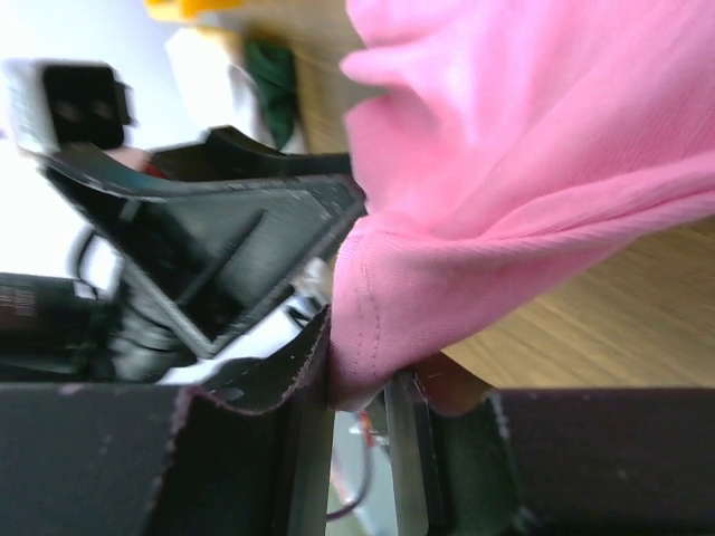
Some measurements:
shallower of point (239, 329) and the stitched hem near (370, 324): the stitched hem near (370, 324)
shallower of point (383, 302) and point (112, 63): point (383, 302)
shallower of point (631, 53) and point (418, 50): point (631, 53)
shallower of point (569, 92) and point (141, 98): point (569, 92)
